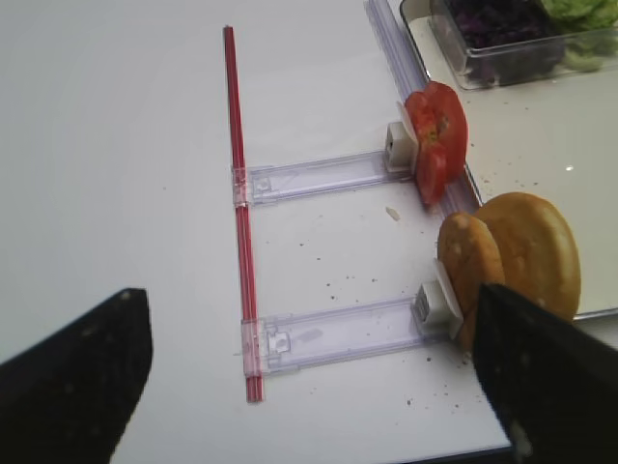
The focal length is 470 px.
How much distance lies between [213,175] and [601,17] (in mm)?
376

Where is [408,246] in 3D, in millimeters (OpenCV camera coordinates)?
(77, 29, 368)

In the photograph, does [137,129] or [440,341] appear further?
[137,129]

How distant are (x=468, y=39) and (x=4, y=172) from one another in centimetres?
45.0

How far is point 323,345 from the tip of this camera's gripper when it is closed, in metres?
0.22

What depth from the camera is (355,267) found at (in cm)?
36.1

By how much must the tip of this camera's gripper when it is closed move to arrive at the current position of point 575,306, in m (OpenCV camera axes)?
(0.140, 0.023, 0.132)

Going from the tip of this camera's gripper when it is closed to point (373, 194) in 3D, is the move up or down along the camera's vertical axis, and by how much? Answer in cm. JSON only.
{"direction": "up", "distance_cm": 4.1}

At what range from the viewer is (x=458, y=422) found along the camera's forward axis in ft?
0.98

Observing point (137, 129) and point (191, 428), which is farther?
point (137, 129)

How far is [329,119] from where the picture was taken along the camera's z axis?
44.6 centimetres

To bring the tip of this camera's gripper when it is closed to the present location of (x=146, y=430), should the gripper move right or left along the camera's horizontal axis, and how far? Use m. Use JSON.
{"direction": "left", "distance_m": 0.036}

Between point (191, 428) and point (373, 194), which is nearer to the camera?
point (191, 428)

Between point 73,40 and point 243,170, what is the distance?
288 millimetres

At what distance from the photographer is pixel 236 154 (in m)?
0.43

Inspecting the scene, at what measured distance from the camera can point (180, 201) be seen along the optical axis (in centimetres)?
40.7

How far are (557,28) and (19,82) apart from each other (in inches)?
21.33

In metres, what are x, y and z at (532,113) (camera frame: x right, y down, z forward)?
(0.200, -0.087, 0.429)

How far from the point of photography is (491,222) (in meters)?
0.30

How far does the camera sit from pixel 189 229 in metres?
0.39

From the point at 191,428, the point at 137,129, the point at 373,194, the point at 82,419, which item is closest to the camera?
the point at 82,419

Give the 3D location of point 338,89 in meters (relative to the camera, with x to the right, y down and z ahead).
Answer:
(0.028, -0.119, 0.467)

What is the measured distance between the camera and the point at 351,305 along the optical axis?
0.34 metres

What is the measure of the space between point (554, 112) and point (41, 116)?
490 mm

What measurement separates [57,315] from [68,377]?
323 millimetres

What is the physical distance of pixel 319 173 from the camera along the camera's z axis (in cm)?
41.2

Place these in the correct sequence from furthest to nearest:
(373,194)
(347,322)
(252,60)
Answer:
(252,60) > (373,194) > (347,322)
